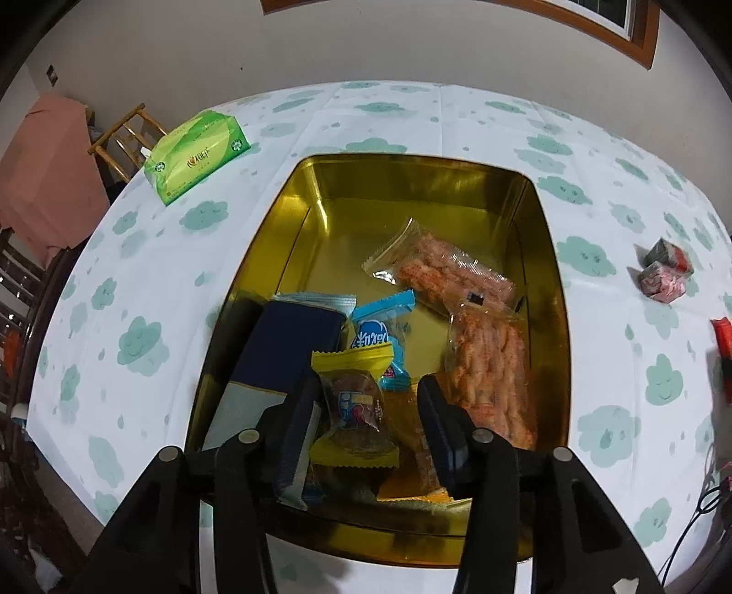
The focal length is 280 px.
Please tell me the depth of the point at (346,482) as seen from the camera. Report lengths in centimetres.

13.7 centimetres

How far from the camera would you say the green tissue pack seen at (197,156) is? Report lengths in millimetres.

259 millimetres

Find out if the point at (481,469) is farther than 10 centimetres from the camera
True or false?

false

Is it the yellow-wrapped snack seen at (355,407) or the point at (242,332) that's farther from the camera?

the point at (242,332)

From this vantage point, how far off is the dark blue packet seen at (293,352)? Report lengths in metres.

0.148 metres

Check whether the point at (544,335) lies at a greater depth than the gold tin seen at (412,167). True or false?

false

